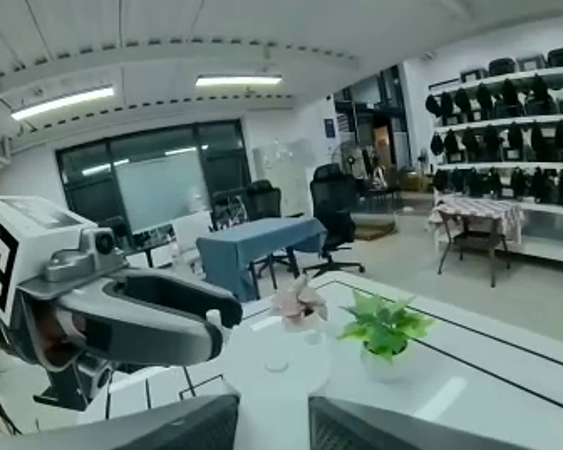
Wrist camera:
Input: closer to camera: the spot at x=461, y=231 or the spot at x=392, y=219?
Output: the spot at x=461, y=231
Input: Please report the distance between the lens and the spot at x=367, y=258. No need to be exact.
Output: about 3.0 meters
Input: Please report the distance between the lens and the spot at x=295, y=228. No need to be exact.
Output: about 1.8 meters
Input: Could you estimate how far the spot at x=481, y=402 is from the camera? No need to be exact.
Output: about 0.2 meters
Input: Figure out the depth difference between the spot at x=356, y=273 and the closer spot at x=124, y=409
No need to be exact.
Output: about 2.4 meters
Input: Estimate the true distance between the spot at x=356, y=273 and the spot at x=481, y=402. No need to be exact.
Output: about 2.5 meters
